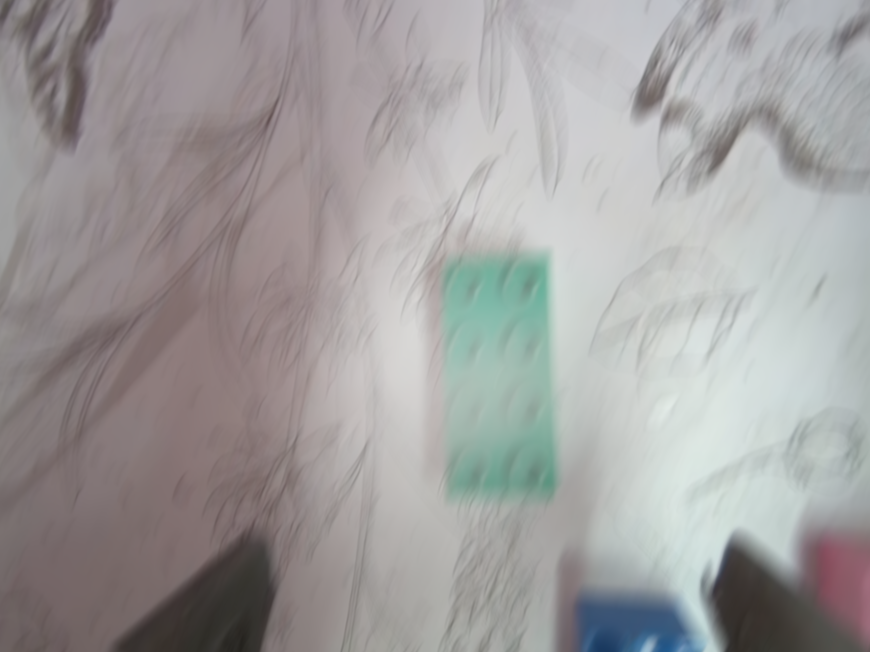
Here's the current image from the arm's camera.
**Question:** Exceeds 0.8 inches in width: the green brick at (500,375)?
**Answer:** yes

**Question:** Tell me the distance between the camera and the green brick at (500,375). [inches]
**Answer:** 5.0 inches

